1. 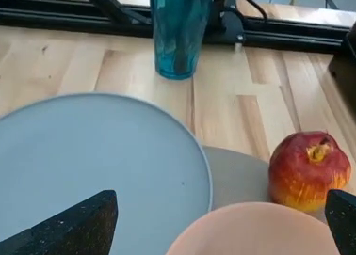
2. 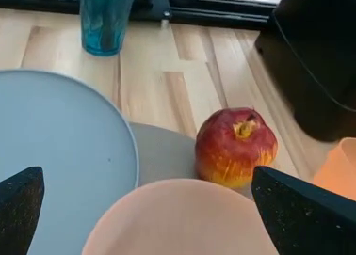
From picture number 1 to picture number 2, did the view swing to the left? no
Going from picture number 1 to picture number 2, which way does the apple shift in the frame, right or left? left
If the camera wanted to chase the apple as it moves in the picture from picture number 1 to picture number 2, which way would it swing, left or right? left
